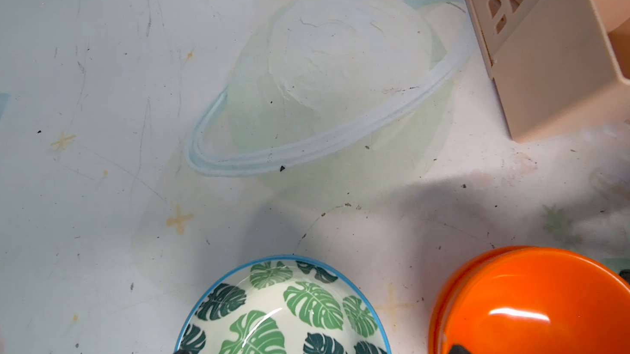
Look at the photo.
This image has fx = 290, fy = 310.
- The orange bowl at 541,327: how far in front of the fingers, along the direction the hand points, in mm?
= 62
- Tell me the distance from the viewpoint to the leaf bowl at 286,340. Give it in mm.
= 199
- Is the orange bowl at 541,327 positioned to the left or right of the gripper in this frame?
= right
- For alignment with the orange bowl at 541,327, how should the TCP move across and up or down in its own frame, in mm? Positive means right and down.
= [139, 69]
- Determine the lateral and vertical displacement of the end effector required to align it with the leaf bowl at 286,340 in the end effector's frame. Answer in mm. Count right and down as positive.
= [-23, 92]
